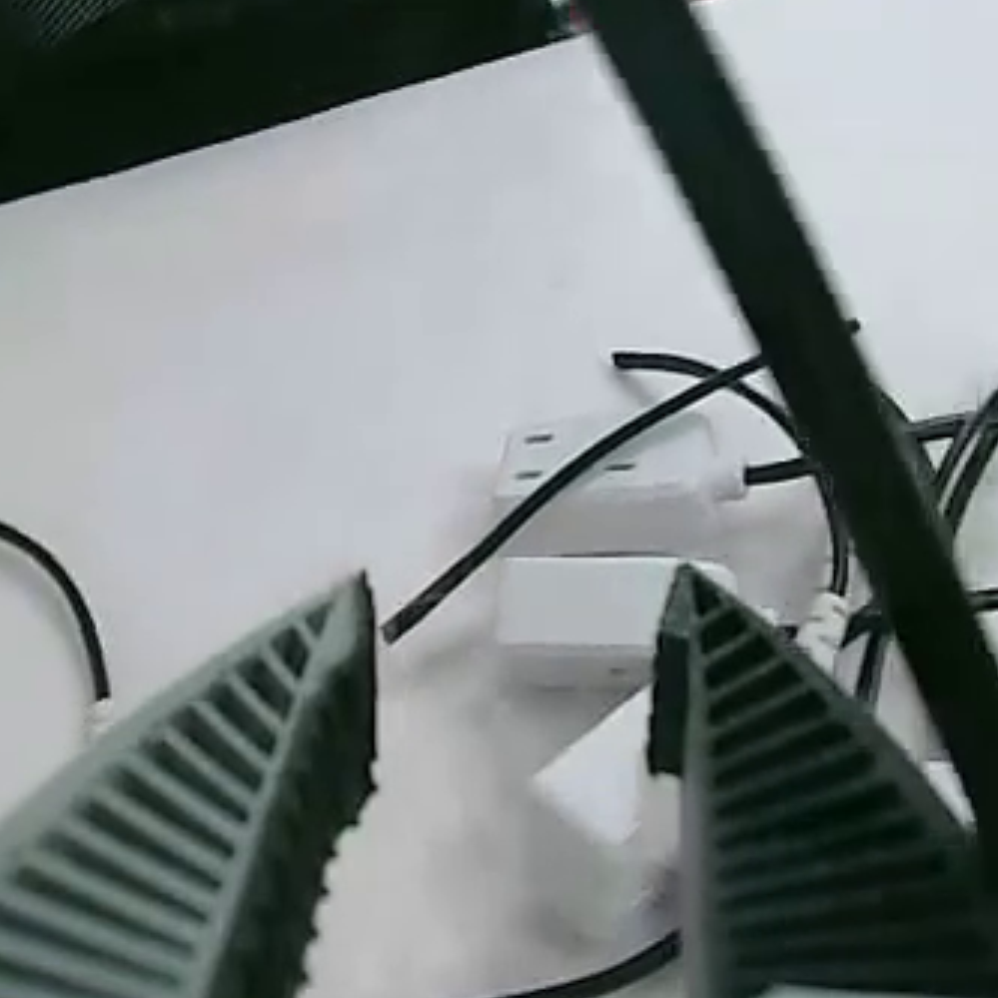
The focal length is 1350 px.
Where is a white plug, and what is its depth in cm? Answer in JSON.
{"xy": [579, 618], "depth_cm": 27.3}
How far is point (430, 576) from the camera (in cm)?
31.0
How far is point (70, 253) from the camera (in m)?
0.458
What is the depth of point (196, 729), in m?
0.104
